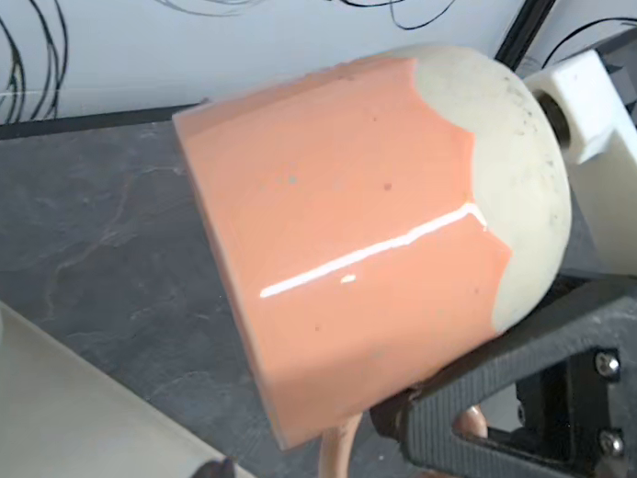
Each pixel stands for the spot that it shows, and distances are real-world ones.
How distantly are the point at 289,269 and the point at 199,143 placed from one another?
0.116 ft

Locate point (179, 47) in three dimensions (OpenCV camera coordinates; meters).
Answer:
(-0.132, -0.178, 0.612)

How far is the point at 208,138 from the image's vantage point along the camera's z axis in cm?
15.0

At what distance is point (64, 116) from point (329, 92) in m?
0.510

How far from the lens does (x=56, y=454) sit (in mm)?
405

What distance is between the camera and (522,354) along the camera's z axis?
0.580ft

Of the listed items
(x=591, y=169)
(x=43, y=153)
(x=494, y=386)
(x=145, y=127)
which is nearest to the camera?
(x=494, y=386)

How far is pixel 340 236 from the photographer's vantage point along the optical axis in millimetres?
143

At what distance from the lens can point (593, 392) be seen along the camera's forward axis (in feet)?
0.611

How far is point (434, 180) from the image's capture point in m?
0.146

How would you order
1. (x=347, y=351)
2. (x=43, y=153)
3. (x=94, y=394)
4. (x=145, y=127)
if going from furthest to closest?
(x=145, y=127) → (x=43, y=153) → (x=94, y=394) → (x=347, y=351)

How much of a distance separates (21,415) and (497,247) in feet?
1.140

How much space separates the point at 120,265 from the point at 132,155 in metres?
0.112

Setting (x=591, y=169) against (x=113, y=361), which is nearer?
(x=591, y=169)

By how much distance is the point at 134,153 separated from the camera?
22.33 inches

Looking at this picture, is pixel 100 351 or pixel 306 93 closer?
pixel 306 93

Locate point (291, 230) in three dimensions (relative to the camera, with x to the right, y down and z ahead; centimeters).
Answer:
(-0.5, -0.3, 14.2)

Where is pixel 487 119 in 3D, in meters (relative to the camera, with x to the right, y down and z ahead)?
(0.044, -0.029, 0.151)

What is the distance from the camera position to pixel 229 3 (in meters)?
0.600

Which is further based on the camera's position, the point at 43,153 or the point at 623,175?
the point at 43,153

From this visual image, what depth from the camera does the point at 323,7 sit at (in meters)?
0.662

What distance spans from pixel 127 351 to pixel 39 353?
5.1 centimetres

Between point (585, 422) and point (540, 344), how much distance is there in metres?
0.033
